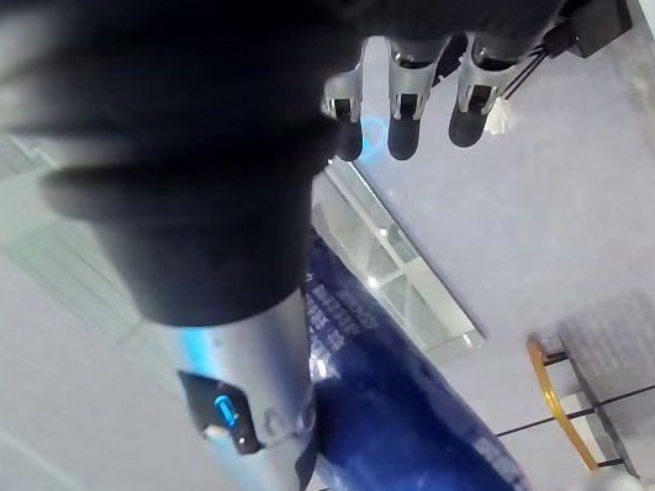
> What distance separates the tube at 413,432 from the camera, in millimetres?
81 millimeters
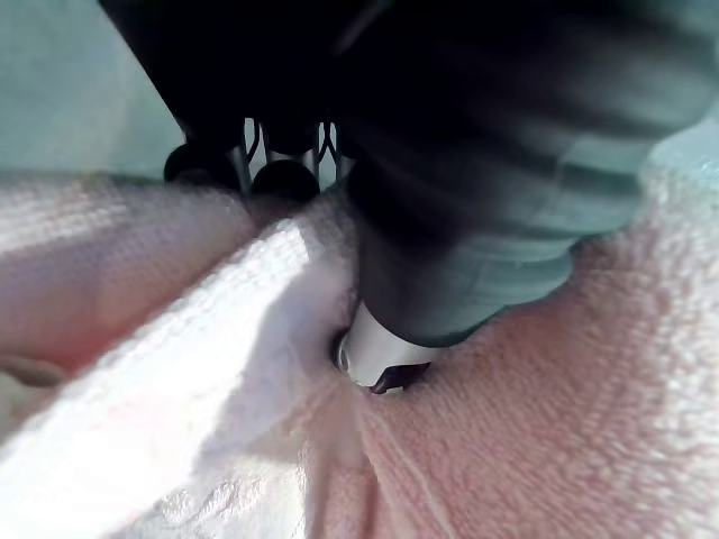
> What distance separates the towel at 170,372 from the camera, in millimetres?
96 millimeters
